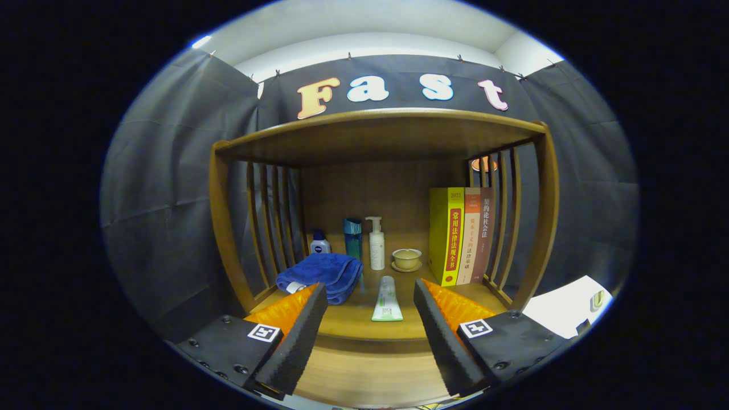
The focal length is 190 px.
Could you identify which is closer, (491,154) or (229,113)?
(491,154)

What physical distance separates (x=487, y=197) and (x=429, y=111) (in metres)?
0.283

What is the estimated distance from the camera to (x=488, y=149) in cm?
36.0

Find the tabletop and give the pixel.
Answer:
(364,376)

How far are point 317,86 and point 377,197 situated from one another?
87.2 cm

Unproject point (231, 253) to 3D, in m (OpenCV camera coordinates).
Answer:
(-0.303, 0.102, 0.320)

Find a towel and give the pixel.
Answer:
[322,276]

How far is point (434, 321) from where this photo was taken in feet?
0.274

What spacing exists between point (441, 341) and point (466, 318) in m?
0.023

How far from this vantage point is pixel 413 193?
544 mm

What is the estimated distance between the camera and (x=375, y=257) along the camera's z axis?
1.793ft

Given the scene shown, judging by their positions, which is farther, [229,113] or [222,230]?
[229,113]

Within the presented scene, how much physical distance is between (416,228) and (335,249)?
0.277m

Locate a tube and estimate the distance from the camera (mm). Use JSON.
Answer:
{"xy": [387, 299], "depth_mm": 400}

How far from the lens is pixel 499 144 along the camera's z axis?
30.7 cm

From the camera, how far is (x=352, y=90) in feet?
2.466

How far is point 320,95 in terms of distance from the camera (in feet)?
2.662

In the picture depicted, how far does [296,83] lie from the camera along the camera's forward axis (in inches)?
33.48

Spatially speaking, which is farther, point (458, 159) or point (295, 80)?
point (295, 80)

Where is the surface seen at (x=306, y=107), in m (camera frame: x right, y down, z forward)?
(-0.352, -0.673, 0.850)
